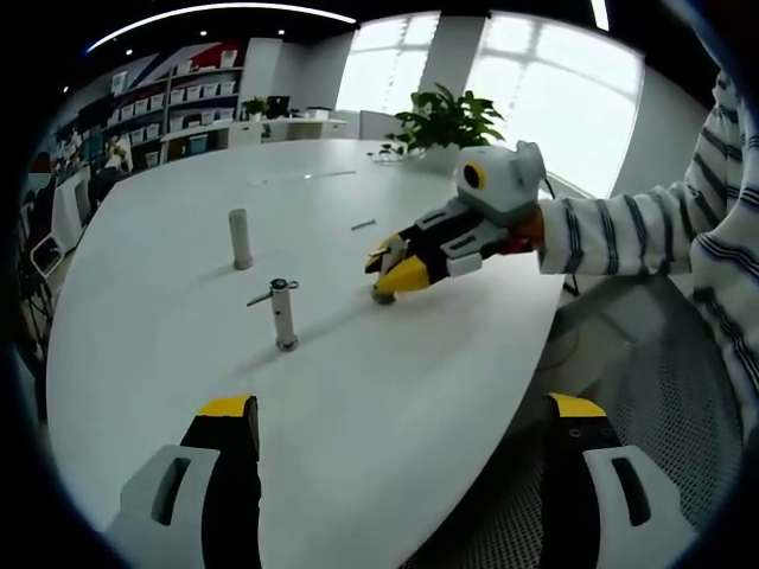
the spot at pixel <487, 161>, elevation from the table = 0.156 meters.
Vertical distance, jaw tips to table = 0.057 meters.
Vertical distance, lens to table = 0.172 meters.
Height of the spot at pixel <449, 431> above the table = 0.000 meters.
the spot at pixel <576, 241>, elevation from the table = 0.119 meters.
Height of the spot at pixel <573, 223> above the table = 0.133 meters.
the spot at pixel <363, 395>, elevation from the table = 0.000 meters.
